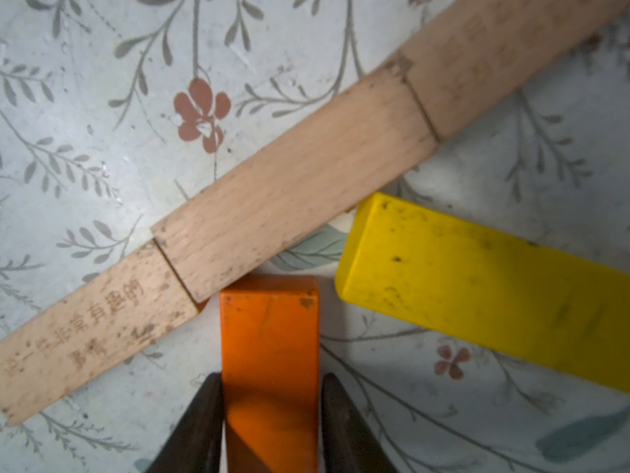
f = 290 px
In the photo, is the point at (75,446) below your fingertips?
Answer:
Yep.
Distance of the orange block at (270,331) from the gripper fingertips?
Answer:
0.026 m.
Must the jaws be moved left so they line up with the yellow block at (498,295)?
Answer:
Nope.
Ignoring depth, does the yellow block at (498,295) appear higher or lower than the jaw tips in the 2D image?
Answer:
Higher.
